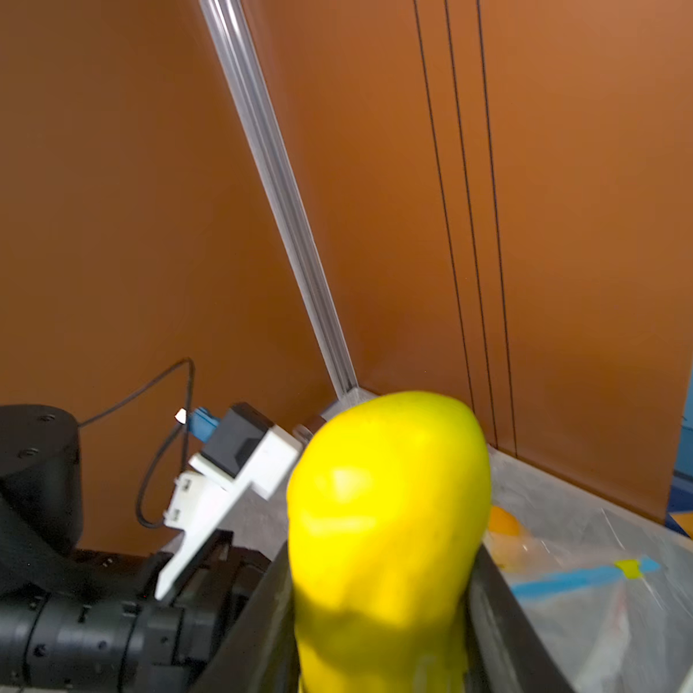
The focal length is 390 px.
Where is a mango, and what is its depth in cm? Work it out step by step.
Pixel: (391, 489)
Opposite edges: (288, 542), (480, 542)
Size in pixels = 480 - 288 = 192 px
Real size ≈ 3.9 cm
Distance from the camera = focal length * real size / size in pixels = 390 * 3.9 / 192 = 7.9 cm
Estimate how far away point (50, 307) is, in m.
0.53
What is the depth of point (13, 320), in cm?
50.2
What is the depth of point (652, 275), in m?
0.38
